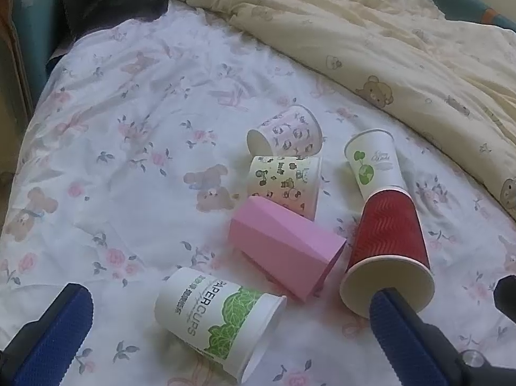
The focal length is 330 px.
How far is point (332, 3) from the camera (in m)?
0.676
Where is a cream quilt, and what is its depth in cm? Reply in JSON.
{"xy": [466, 85], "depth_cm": 51.2}
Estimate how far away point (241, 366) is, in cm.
19.3
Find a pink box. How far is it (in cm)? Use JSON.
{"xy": [291, 248], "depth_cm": 26.4}
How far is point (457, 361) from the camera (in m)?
0.062
